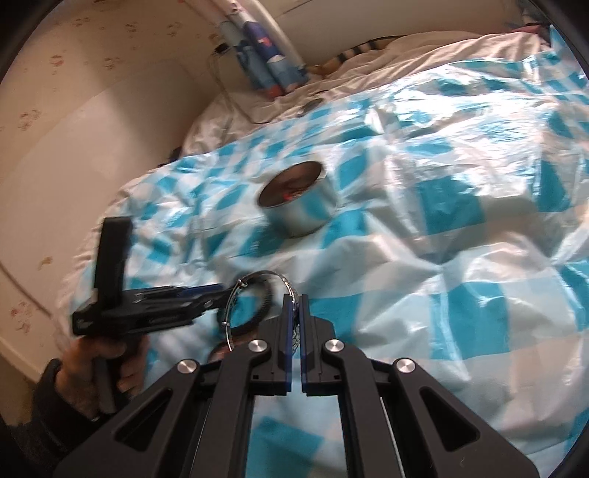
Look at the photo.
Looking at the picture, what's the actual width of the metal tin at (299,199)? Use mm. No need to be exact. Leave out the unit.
86
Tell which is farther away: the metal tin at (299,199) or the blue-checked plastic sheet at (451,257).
metal tin
